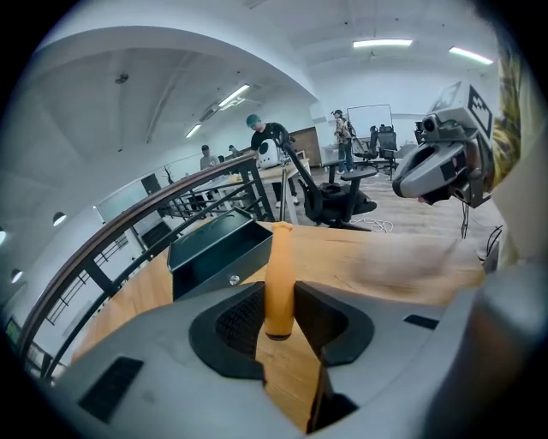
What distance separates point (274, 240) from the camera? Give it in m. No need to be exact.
0.11 m
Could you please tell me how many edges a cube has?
Twelve edges
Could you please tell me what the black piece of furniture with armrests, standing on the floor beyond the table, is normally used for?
It is normally used for sitting on, usually at a desk.
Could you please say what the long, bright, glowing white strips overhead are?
Ceiling lights
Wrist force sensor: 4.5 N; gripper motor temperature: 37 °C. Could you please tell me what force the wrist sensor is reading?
The wrist force sensor reads 4.5 N.
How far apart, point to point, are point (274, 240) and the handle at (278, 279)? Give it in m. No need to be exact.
0.03 m
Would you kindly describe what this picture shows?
A fisheye view from a gripper shows its jaws holding an orange object over a wooden surface, with a second gripper-like device at the right and people, chairs and tables in a large white room behind.
